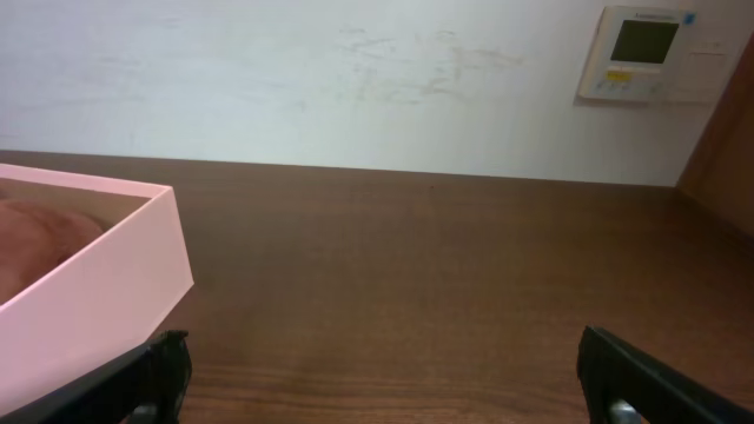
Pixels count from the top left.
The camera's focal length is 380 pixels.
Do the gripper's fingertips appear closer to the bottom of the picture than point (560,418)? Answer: no
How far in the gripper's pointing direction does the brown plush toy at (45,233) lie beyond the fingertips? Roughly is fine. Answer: roughly 0.18 meters
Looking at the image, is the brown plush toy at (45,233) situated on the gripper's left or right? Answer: left
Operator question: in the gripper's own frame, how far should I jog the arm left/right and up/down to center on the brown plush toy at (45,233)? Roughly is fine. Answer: left 0.26 meters, then down 0.07 meters
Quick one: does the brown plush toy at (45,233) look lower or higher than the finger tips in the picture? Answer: higher
